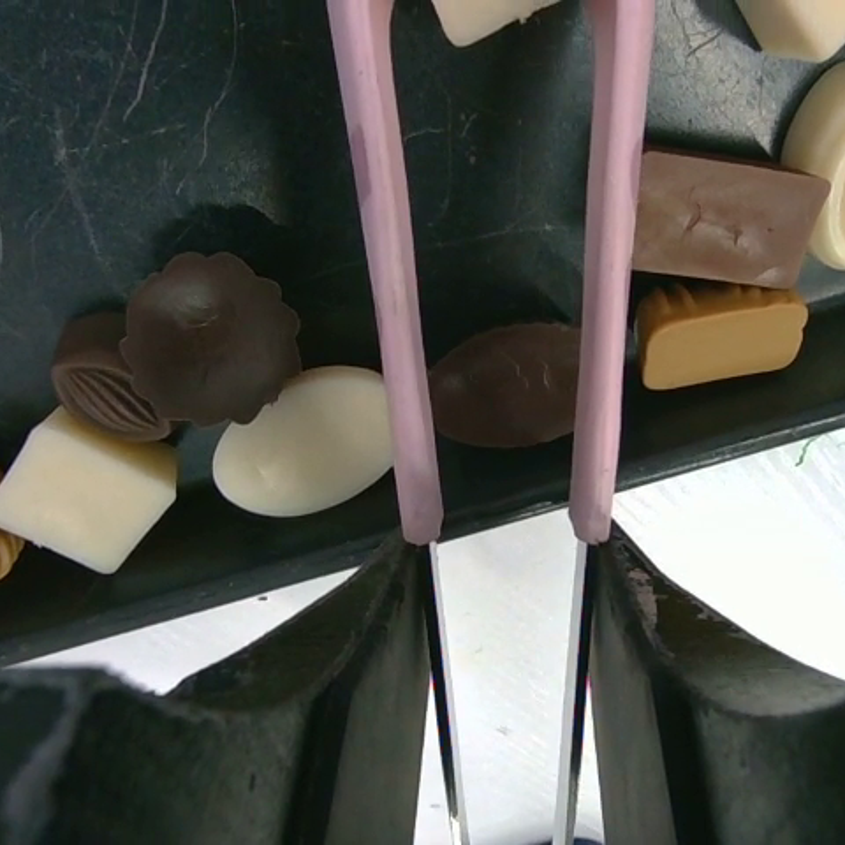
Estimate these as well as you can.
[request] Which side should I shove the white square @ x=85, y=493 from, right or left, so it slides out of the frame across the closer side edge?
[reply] Right
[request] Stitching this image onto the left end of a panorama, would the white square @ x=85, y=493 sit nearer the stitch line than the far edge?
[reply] No
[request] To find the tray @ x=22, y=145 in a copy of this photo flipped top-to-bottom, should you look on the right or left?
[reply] Left
